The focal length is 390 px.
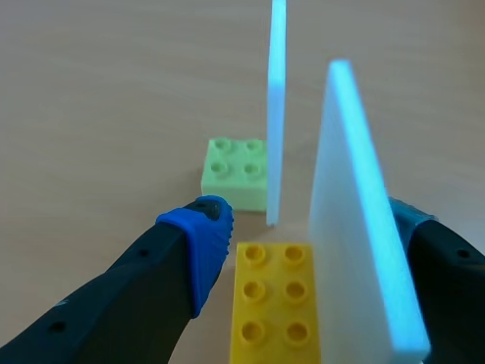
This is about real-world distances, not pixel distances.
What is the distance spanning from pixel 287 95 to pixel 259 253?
0.487 ft

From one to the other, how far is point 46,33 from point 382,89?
25.4 cm

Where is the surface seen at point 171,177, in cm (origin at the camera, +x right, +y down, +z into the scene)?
(-3.8, -0.3, 21.2)

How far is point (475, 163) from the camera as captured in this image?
0.739ft

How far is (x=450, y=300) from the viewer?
93 millimetres

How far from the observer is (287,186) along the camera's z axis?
0.209 meters

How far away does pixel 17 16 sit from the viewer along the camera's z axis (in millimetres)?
318

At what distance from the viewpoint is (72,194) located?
20.3 cm

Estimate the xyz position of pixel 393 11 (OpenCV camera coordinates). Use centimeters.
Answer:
(13.8, -15.5, 34.7)

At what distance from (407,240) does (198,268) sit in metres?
0.064

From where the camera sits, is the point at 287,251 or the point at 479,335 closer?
the point at 479,335

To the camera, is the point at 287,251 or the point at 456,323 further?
the point at 287,251

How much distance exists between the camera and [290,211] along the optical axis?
7.82 inches

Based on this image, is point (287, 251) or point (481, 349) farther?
point (287, 251)

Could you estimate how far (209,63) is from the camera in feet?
0.930

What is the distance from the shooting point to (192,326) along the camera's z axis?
160 millimetres

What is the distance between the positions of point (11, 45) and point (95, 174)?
152 mm

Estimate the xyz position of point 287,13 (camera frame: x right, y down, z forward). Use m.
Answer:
(0.040, -0.146, 0.337)

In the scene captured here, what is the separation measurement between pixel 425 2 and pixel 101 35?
0.294m

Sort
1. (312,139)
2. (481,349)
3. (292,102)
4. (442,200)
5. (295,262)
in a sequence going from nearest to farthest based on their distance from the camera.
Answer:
1. (481,349)
2. (295,262)
3. (442,200)
4. (312,139)
5. (292,102)

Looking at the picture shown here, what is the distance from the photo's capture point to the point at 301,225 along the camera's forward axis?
0.634 ft

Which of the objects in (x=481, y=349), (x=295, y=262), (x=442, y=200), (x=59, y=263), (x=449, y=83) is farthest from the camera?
(x=449, y=83)

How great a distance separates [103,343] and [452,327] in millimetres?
82
